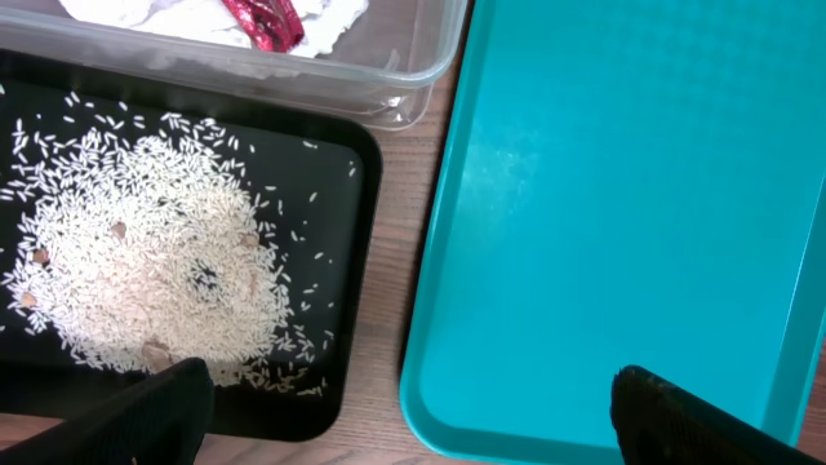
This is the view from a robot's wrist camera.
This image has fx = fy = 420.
**Question:** Would the gripper have to move left or right to meet the crinkled red wrapper @ (265, 20)? Tell me briefly.
**Answer:** Left for the crinkled red wrapper @ (265, 20).

**Question:** In the wrist-mounted camera's picture, how far above or below the tool's aim does the crinkled red wrapper @ (265, 20) appear? Measure in cm. Tell me briefly.
**Answer:** A correction of 7.7cm up.

**Question:** Is the black tray @ (338, 376) positioned less than 8cm from the arm's fingertips? (yes/no)
**Answer:** no

**Question:** Tell me the distance between the camera and the crinkled red wrapper @ (265, 20). Measure in cm. Tell me briefly.
**Answer:** Approximately 22.6cm.

